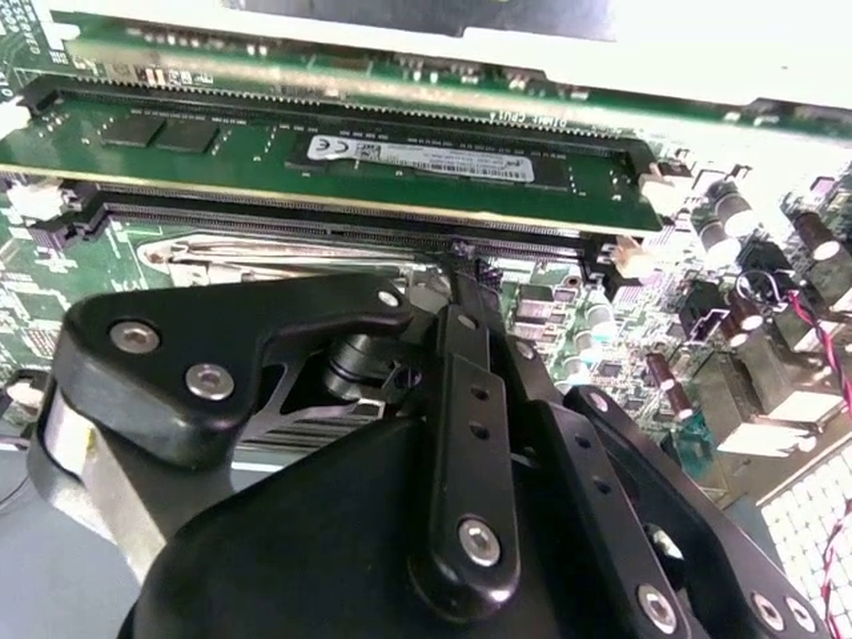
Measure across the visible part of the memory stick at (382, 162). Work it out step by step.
Actual size ≈ 13.0 cm
Edge pixels: (28, 123), (641, 192)
Apparent size = √((641 - 28)² + (192 - 123)²) = 617 px
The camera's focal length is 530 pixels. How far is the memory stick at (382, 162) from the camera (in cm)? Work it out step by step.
Depth = focal length × actual size / apparent size = 530 × 13.0 / 617 = 11.2 cm
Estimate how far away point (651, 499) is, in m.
0.100
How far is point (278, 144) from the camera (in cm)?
11.2
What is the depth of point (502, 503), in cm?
6.9
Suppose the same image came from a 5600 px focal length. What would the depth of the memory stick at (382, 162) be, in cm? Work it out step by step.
Depth = focal length × actual size / apparent size = 5600 × 13.0 / 617 = 118.0 cm
